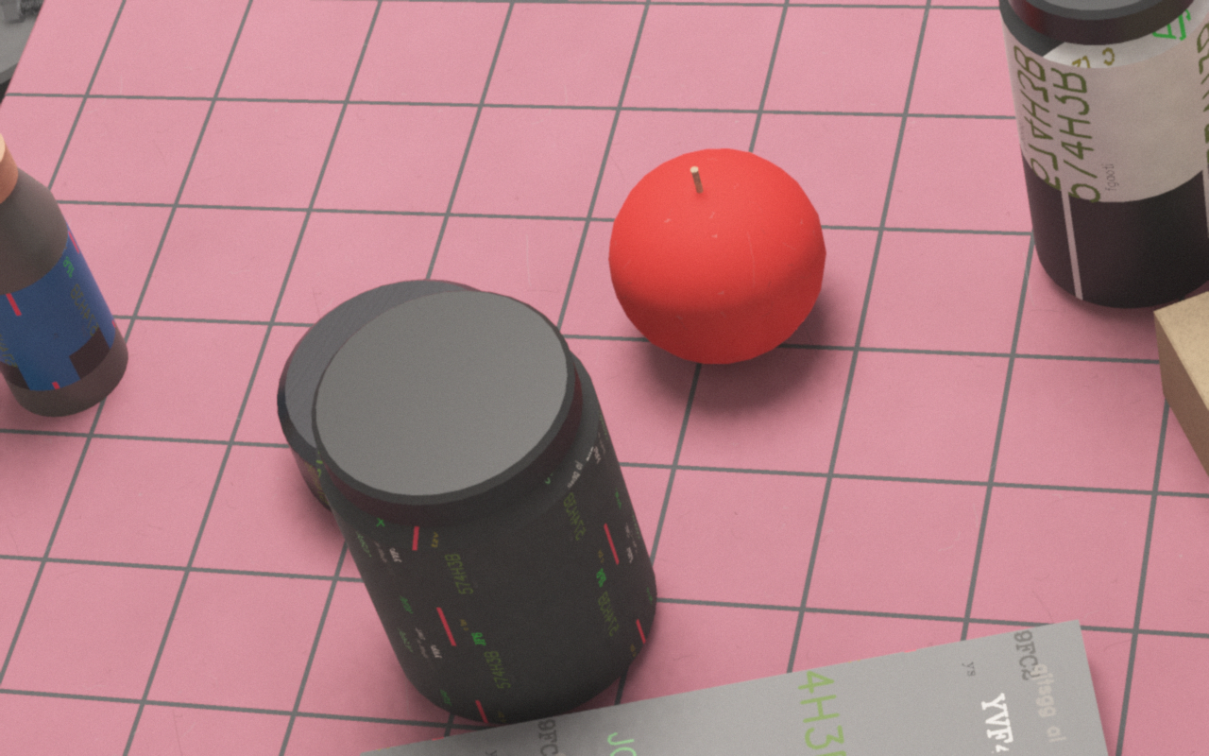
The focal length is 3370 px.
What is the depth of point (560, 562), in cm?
98.9
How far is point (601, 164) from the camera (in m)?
1.19
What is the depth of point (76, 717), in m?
1.08
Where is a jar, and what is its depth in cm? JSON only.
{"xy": [484, 506], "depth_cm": 96.1}
